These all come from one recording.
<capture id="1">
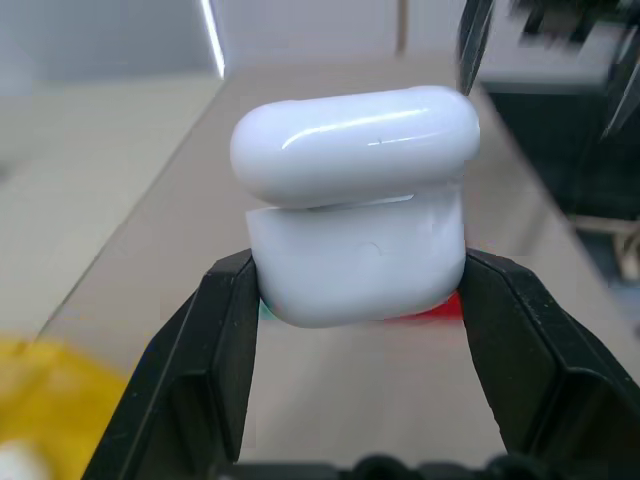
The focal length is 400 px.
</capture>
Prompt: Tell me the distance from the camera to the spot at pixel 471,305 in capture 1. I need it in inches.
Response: 3.6 in.

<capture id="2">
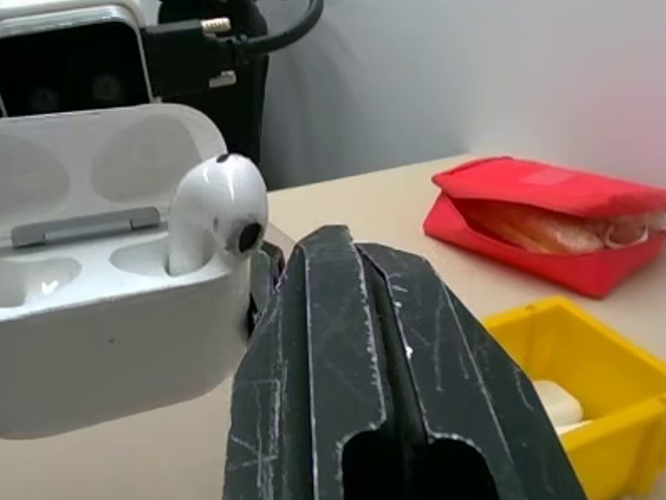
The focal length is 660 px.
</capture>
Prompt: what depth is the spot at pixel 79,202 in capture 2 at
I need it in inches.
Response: 5.9 in.

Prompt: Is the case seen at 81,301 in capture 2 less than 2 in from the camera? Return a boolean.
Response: False

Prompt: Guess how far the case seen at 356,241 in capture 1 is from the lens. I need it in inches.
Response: 3.3 in.

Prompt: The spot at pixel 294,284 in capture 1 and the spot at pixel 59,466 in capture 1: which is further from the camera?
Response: The spot at pixel 59,466 in capture 1.

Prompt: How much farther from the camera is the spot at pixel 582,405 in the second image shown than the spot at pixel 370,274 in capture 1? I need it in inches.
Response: 14.7 in.

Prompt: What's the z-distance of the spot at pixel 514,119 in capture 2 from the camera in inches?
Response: 34.9 in.

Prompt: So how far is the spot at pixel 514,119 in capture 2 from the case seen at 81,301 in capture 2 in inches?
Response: 33.1 in.

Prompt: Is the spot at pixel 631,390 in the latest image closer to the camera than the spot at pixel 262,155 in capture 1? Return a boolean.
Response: False

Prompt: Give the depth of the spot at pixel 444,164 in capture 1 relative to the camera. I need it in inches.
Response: 3.1 in.

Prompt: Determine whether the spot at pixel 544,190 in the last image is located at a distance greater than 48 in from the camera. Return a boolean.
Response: False

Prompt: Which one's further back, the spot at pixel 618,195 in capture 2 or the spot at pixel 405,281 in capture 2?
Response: The spot at pixel 618,195 in capture 2.

